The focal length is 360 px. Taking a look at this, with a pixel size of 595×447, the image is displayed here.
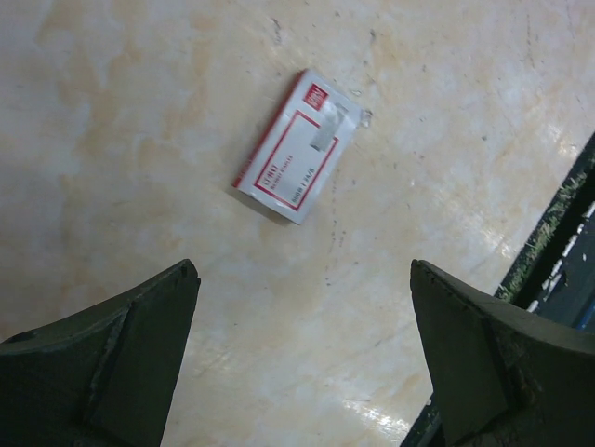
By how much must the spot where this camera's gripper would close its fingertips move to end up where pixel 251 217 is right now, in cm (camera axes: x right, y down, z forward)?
(-2.8, -2.3, 4.2)

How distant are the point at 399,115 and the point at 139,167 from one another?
143mm

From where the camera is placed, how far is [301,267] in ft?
0.679

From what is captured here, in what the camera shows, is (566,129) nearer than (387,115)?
No

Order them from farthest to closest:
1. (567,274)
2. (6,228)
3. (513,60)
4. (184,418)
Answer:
(567,274), (513,60), (184,418), (6,228)

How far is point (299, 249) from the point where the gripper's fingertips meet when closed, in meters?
0.055

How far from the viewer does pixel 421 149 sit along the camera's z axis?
0.722 ft

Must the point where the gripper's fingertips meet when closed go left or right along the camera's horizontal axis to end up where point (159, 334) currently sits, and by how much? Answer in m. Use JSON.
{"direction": "left", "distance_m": 0.045}

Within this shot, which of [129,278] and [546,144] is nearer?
[129,278]

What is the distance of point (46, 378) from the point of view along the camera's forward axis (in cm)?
6.4

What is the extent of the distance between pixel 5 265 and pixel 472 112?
0.263 meters

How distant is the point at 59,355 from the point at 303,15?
0.177 m

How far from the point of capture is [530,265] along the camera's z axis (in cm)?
28.3

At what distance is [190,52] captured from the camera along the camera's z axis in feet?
0.542

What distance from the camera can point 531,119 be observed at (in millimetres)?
247

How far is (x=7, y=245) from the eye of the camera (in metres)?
0.155

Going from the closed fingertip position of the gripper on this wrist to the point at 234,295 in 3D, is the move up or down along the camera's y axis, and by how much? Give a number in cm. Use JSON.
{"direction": "down", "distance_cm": 1.9}

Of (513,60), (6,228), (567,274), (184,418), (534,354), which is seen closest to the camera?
(534,354)

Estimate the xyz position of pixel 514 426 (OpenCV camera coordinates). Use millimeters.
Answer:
(45, 43, 76)

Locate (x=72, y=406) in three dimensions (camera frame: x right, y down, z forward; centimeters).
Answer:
(-4.5, 3.6, 7.1)

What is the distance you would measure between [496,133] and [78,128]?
9.50 inches

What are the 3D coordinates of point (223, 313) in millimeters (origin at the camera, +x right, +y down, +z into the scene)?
(-42, 48, 196)

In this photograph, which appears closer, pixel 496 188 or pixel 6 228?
pixel 6 228

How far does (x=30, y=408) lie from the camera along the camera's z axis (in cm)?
6.1

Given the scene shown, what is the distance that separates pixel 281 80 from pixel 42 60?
4.02 inches

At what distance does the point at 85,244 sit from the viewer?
0.165m

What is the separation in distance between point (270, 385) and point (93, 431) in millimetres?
148
